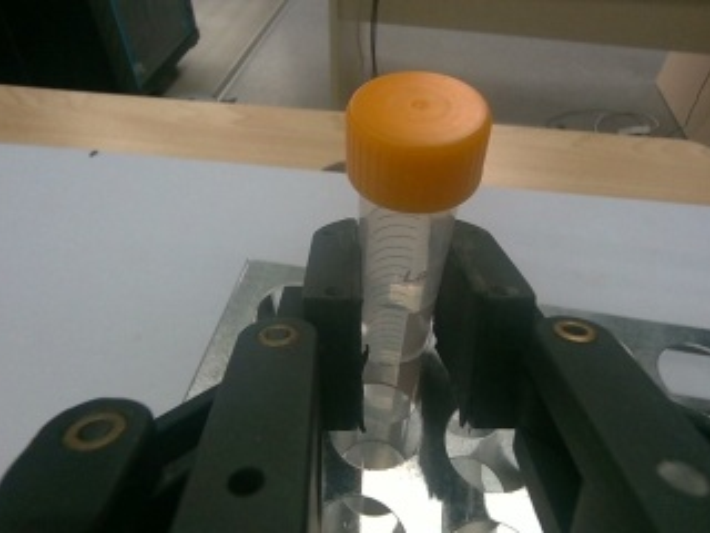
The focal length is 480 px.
Question: For this image, is the camera closer to pixel (103, 56) or not, when compared with the orange cap seen at (416, 143)?
Answer: No.

Question: how far between the orange cap seen at (416, 143) and pixel (225, 34)
(in cm)
Answer: 227.7 cm.

Question: With pixel (191, 423) as zero, what's the depth of pixel (644, 74) in cm?
Answer: 181.2 cm.

Question: Kindly provide the distance between pixel (191, 423) and pixel (189, 180). (in cm)
Answer: 22.2 cm.

